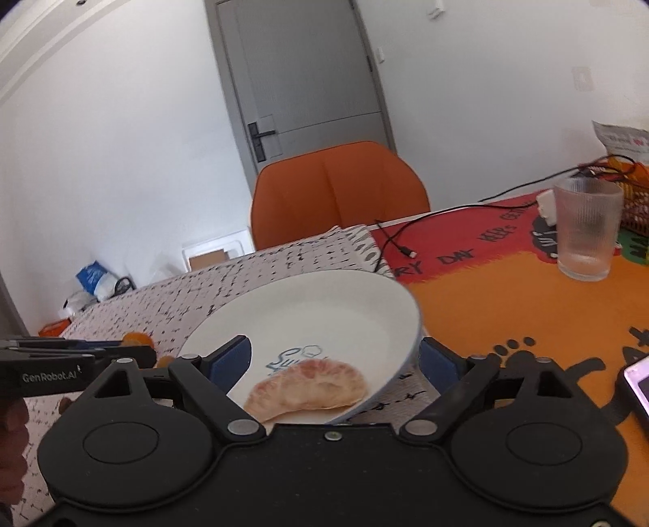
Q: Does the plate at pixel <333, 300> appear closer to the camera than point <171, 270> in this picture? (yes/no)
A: yes
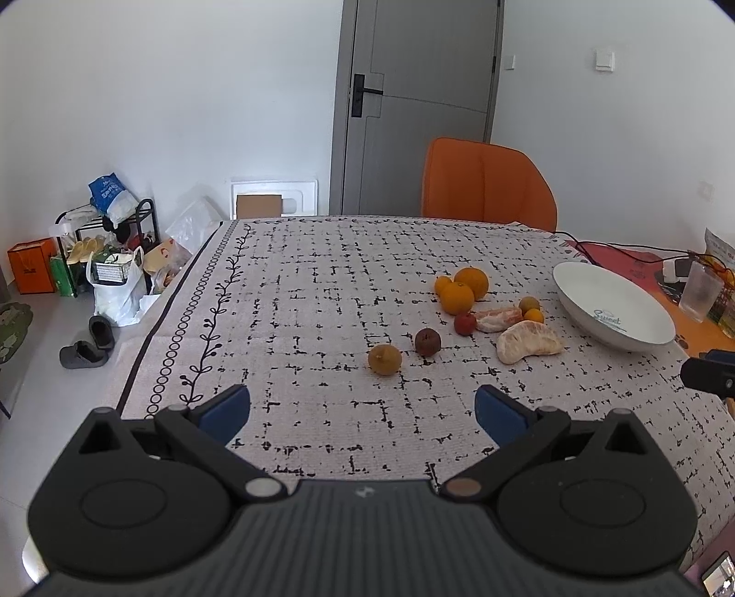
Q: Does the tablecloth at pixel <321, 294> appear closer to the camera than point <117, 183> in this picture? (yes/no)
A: yes
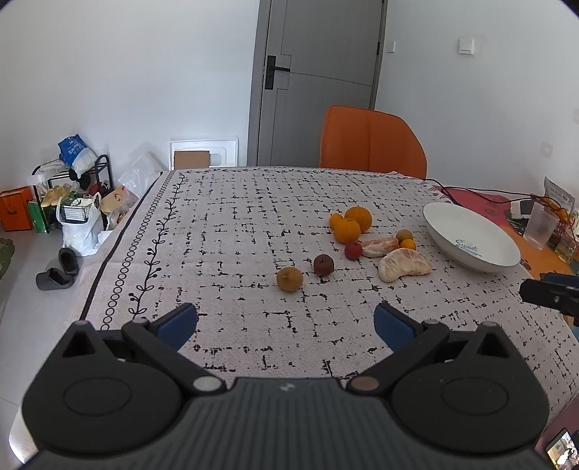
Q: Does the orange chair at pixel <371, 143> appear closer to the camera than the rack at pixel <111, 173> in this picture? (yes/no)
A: yes
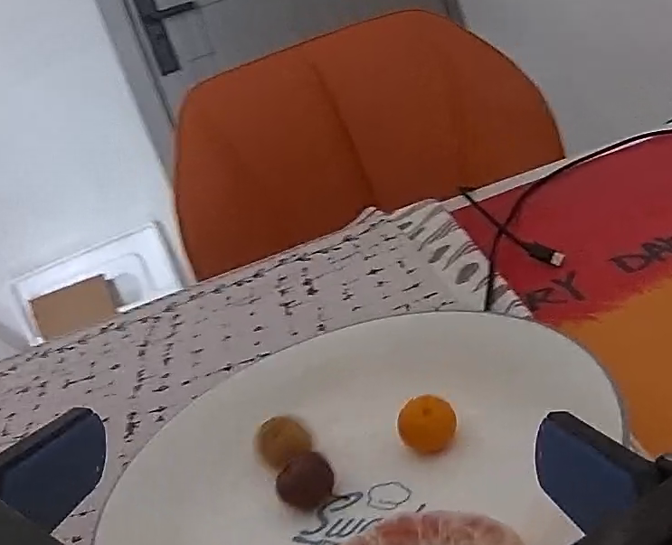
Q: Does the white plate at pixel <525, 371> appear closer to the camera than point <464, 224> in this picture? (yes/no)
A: yes
